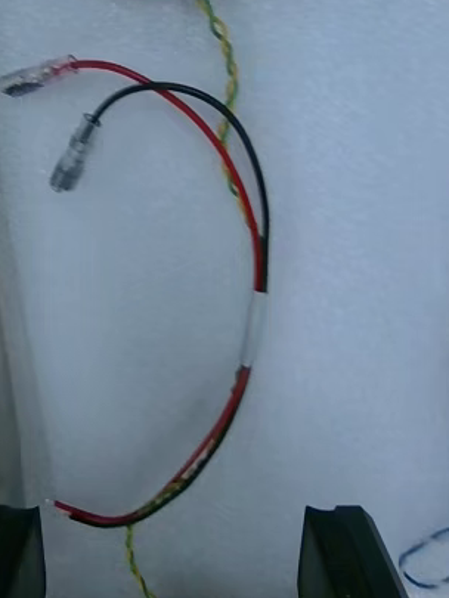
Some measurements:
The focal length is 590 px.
From the lens, the surface at 161,167 is about 6.1 inches away.
Comparing how far the surface at 132,250 and the surface at 135,467 are from the camera, the nearer is the surface at 132,250.
The estimated depth of the surface at 386,496 from the camera is 7.4 inches.
From where the picture was taken, the surface at 207,36 is about 5.5 inches away.
